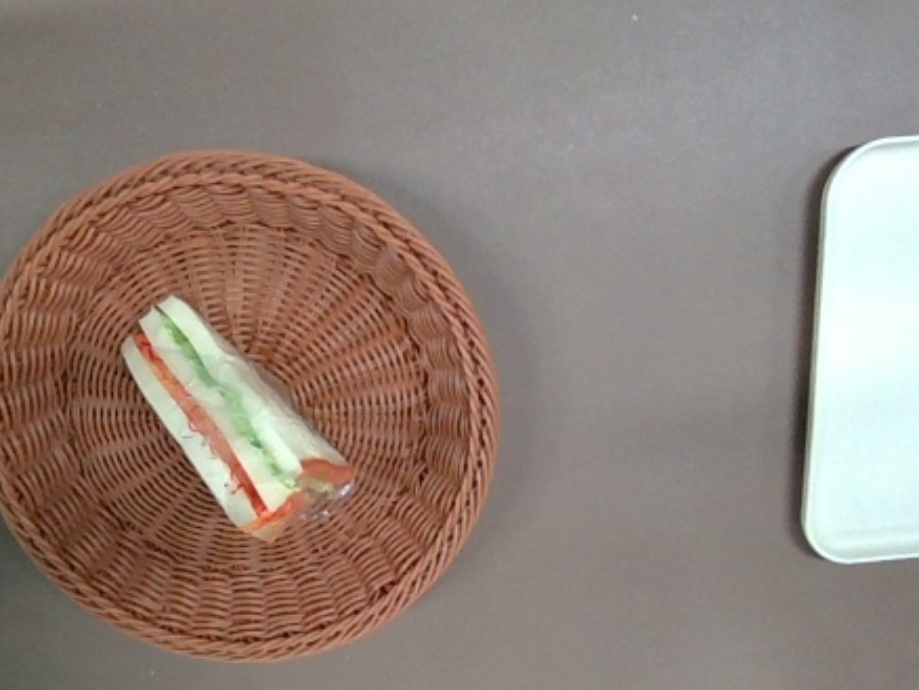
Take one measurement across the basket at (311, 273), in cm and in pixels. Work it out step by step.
Actual size ≈ 28.7 cm
Edge pixels: (236, 154), (236, 659)
Size in the image = 659 − 154 = 505 px
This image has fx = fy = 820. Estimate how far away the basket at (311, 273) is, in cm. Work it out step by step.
Depth = focal length × actual size ÷ size in the image = 820 × 28.7 ÷ 505 = 46.6 cm
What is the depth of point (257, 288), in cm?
47.4
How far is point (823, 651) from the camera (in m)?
0.560
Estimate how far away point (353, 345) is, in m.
0.484
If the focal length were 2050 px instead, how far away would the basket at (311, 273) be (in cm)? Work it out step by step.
Depth = focal length × actual size ÷ size in the image = 2050 × 28.7 ÷ 505 = 116.5 cm
